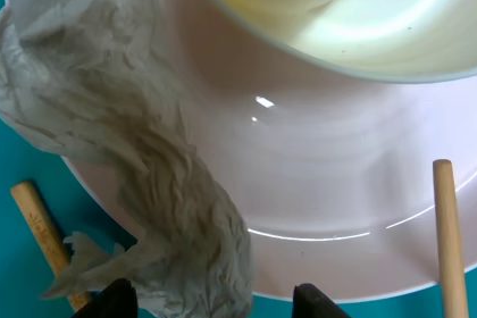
wrist view, how much up or down to line the jaws with the bowl @ (437, 21)? Measure in cm. A rough figure will do. Digits only. Count down as positive. Answer: -6
gripper pushed 10 cm where it points... still short of the bowl @ (437, 21)? (yes/no) Answer: no
In order to align with the plate @ (319, 142), should the arm translate left or right? Answer: right
In this picture, the bowl @ (437, 21) is left of the gripper or right? Answer: right
What's the approach distance from the fingertips to the plate @ (319, 142)? Measure in cm. A rough figure will do. Digits only. Answer: 4
To aim at the plate @ (319, 142), must I shift up or down in what my camera sees? Answer: up
